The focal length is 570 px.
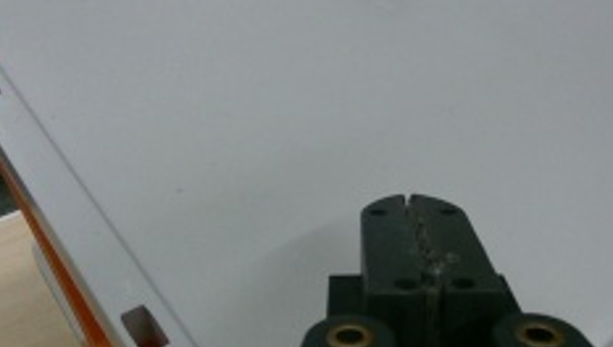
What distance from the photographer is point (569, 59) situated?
17.1cm

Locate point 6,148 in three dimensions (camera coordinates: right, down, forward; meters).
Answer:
(-0.064, -0.005, 0.130)

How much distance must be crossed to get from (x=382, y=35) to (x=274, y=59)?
0.118 feet

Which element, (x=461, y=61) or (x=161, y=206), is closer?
(x=161, y=206)

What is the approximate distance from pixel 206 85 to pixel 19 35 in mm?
56

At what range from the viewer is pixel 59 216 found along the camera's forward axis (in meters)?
0.12

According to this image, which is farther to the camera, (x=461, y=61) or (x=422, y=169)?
(x=461, y=61)

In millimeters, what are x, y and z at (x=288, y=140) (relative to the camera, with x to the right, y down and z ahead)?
(-4, -8, 139)

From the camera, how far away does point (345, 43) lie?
6.80 inches

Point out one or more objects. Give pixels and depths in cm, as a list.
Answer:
- lid [398,88]: 15.7 cm

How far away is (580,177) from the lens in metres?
0.13

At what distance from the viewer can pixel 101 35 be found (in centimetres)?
16.8

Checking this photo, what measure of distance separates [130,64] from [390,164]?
7.6cm

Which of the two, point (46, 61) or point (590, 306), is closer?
point (590, 306)

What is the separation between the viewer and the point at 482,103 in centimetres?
15.4

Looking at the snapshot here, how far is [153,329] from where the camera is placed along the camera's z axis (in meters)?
0.10

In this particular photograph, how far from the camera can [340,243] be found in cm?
11.2

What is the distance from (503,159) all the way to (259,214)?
0.204 feet
